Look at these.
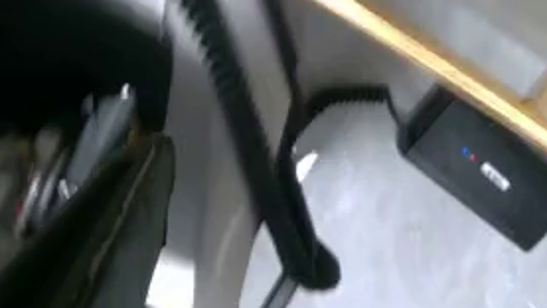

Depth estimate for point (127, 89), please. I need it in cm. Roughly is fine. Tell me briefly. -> Around 47 cm.
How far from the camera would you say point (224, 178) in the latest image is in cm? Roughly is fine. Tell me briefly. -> About 47 cm.
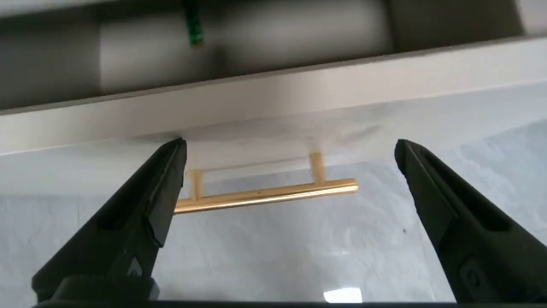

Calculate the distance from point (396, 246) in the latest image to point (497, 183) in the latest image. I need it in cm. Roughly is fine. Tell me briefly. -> Around 29 cm, point to point.
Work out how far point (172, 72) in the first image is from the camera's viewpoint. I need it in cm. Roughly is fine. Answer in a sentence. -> Point (172, 72) in the first image sits about 45 cm away.
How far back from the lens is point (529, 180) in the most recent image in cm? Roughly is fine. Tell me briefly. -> 65 cm, roughly.
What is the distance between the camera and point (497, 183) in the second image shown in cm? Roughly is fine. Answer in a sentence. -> That's 66 cm.
